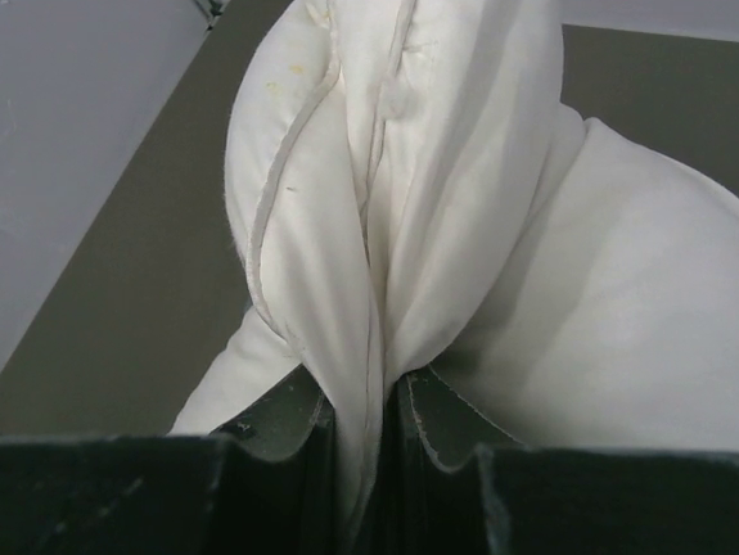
How far are the pillow at pixel column 450, row 153 and the surface at column 291, row 278 from each other? Round it. Answer in a sentence.
Between the pillow at pixel column 450, row 153 and the surface at column 291, row 278, the distance is 0.05 meters.
I'm trying to figure out if the surface at column 359, row 290 or the surface at column 144, row 12 is closer to the camera. Which? Answer in a sentence.
Of the surface at column 359, row 290 and the surface at column 144, row 12, nearest the camera position is the surface at column 359, row 290.
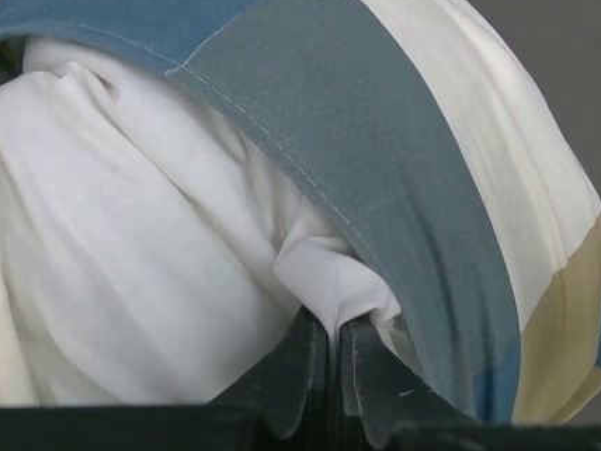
How far are the surface at column 90, row 18 and the white pillow at pixel column 142, row 255 from each other? Round it. Answer in a sentence.
Between the surface at column 90, row 18 and the white pillow at pixel column 142, row 255, the distance is 0.06 meters.
I'm trying to figure out if the surface at column 594, row 92 or the surface at column 90, row 18 is closer to the camera. Which? Answer in a sentence.
Of the surface at column 594, row 92 and the surface at column 90, row 18, nearest the camera position is the surface at column 90, row 18.
